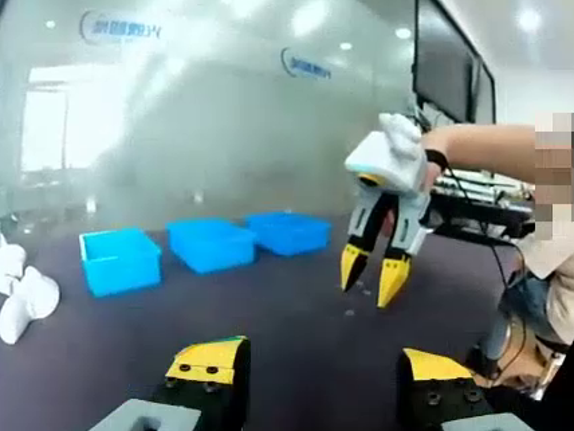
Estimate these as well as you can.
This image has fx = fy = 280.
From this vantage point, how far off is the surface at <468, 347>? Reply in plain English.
The estimated depth of the surface at <468, 347> from the camera is 232 millimetres.
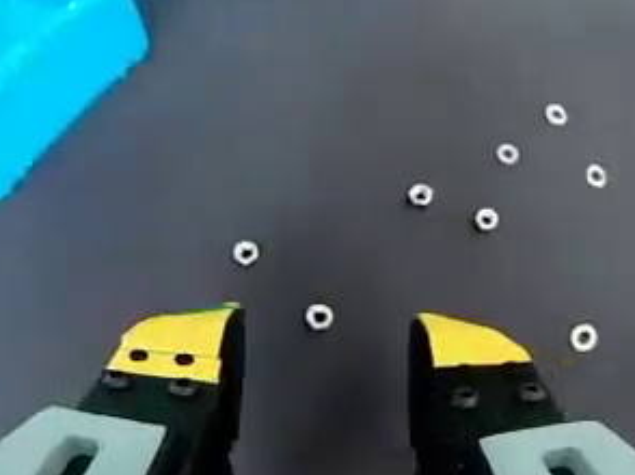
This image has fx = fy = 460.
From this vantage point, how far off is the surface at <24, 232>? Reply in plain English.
The estimated depth of the surface at <24, 232> from the camera is 163 millimetres.
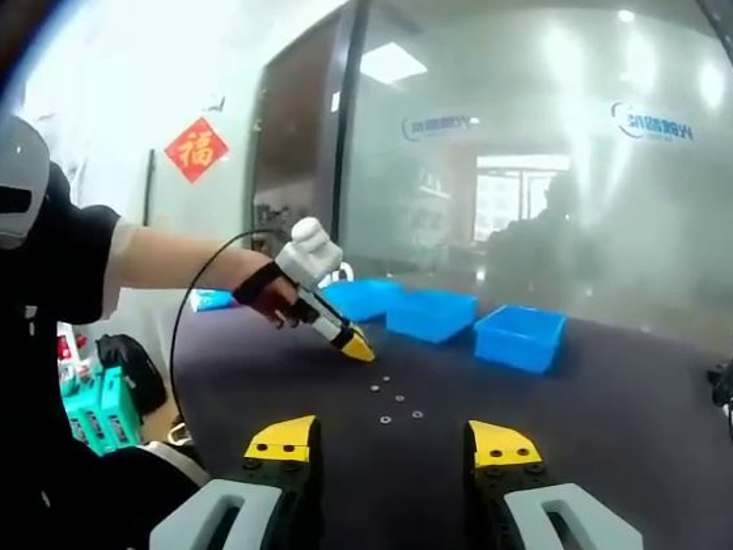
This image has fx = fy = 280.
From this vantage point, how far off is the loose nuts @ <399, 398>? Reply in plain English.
The estimated depth of the loose nuts @ <399, 398> from the camera is 273 millimetres.
